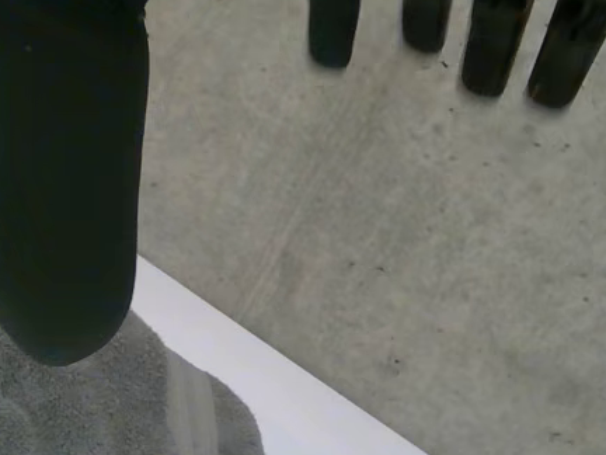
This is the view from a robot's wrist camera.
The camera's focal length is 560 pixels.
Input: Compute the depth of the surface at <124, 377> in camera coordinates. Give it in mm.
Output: 355 millimeters
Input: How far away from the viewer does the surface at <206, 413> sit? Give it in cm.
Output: 36.8 centimeters
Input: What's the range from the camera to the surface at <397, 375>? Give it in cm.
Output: 69.0 centimeters
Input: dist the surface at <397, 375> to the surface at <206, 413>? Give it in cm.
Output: 37.6 centimeters
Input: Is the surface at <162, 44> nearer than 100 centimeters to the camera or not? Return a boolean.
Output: true
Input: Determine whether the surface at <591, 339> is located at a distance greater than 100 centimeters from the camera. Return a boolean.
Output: false
